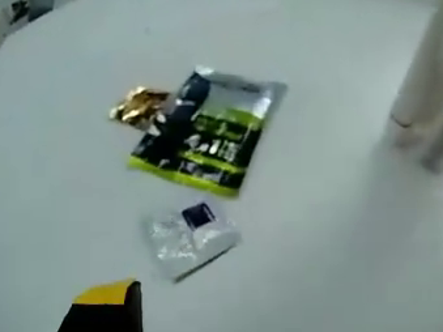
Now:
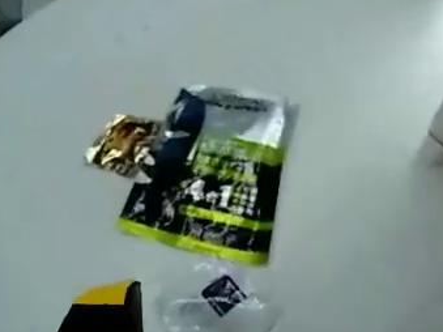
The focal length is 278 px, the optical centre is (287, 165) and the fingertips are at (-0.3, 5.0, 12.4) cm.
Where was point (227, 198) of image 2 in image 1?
[216, 148]
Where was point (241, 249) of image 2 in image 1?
[219, 184]
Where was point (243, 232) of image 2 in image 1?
[223, 173]
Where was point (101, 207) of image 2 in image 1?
[115, 152]
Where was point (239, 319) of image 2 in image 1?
[209, 234]
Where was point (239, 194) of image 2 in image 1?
[226, 146]
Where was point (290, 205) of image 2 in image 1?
[264, 163]
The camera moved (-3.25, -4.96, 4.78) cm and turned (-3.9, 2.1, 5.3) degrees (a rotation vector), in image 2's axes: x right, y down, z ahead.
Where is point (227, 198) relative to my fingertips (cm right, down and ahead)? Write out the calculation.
In image 1: (216, 148)
Lens distortion: small
With the camera's turn undone = (216, 148) rotated by (3.9, -2.1, -5.3) degrees = (202, 136)
Disparity in y = 136 − 198 = -62 px
Pixels from centre = 136 − 165 = -29 px
Depth = (focal length × move down − pixels from centre × move ahead) / disparity = (278 × (-4.96) − (-29) × 4.78) / (-62) = (-1378.88 − (-138.62)) / (-62) = -1240.26 / (-62) = 20.0 cm
Right of the camera = (x − centre x) × depth / focal length = (227 − 287) × 20.0 / 278 = -4.3 cm
Down from the camera = (y − centre y) × depth / focal length = (198 − 165) × 20.0 / 278 = 2.4 cm
Offset = (right, down, depth) − fingertips = (-4.3, 2.4, 20.0) − (-0.3, 5.0, 12.4) = (-4.0, -2.6, 7.6) cm
Is that point where the fingertips would close? no
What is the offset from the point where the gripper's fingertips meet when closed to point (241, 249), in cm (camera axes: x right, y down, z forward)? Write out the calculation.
In image 1: (219, 184)
Lens distortion: small
With the camera's turn undone = (219, 184) rotated by (3.9, -2.1, -5.3) degrees = (210, 172)
Disparity in y = 172 − 249 = -77 px
Pixels from centre = 172 − 165 = 7 px
Depth = (focal length × move down − pixels from centre × move ahead) / disparity = (278 × (-4.96) − 7 × 4.78) / (-77) = (-1378.88 − 33.46) / (-77) = -1412.34 / (-77) = 18.3 cm
Right of the camera ≈ -3.2 cm
Down from the camera ≈ 5.7 cm
Offset = (right, down, depth) − fingertips = (-3.2, 5.7, 18.3) − (-0.3, 5.0, 12.4) = (-2.9, 0.7, 5.9) cm
Is that point where the fingertips would close? no
